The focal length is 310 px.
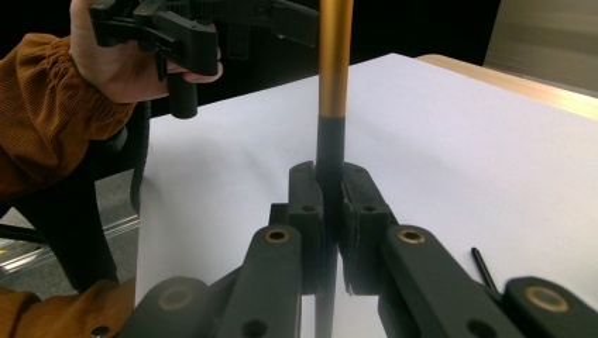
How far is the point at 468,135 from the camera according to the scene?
35.0cm

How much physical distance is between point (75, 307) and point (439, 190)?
0.372m

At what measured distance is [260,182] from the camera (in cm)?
33.4

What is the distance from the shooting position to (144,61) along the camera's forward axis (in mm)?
253

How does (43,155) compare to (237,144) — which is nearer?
(43,155)

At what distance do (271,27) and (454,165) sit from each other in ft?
0.732

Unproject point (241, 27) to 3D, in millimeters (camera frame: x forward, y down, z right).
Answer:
(246, -114, -45)

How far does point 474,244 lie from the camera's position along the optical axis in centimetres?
23.3

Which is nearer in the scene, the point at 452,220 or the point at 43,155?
the point at 452,220

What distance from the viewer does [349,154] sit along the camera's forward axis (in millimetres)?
354

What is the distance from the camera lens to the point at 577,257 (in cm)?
21.2

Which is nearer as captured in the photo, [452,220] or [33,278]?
[452,220]

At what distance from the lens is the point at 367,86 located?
0.503 m

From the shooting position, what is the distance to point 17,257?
4.016ft

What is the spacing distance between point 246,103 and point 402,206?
33.4 cm

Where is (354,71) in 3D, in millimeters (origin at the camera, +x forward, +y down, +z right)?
(572, -183, 107)

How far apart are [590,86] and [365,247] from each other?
1636mm

